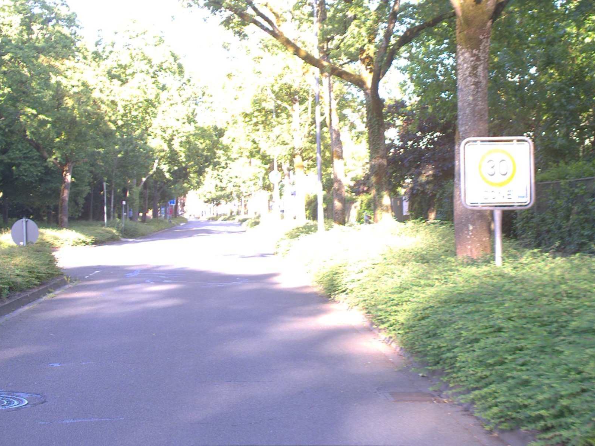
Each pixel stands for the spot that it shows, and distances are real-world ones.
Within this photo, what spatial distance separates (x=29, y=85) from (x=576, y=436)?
2290 inches

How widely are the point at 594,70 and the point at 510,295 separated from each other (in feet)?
80.5

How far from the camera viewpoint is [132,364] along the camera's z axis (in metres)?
12.6

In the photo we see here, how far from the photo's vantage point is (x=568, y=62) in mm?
33929

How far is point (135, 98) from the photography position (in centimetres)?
6224

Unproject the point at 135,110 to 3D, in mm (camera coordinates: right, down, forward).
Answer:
(-8133, -5574, 63842)

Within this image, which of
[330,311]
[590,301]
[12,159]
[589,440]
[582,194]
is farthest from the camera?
[12,159]

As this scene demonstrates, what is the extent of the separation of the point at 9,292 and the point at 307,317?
4.68 meters

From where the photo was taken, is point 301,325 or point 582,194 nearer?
point 301,325

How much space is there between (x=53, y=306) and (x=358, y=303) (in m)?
5.20

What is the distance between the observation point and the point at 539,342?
27.7ft

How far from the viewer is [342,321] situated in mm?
17825

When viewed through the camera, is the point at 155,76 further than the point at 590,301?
Yes

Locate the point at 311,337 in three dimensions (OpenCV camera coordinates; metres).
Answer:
(0.17, 1.38, 15.42)

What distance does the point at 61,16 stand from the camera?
63.4 meters

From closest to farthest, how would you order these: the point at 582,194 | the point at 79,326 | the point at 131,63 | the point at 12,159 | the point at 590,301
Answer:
1. the point at 590,301
2. the point at 79,326
3. the point at 582,194
4. the point at 131,63
5. the point at 12,159

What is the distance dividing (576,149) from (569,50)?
4.81 m

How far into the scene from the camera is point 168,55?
6465cm

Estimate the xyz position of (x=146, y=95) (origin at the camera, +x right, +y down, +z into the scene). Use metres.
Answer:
(-7.39, -6.20, 62.39)

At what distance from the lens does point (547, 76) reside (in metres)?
33.8

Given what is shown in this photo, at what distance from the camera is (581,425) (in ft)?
22.9

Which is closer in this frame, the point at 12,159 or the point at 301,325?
the point at 301,325

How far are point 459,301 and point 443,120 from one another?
34855 millimetres
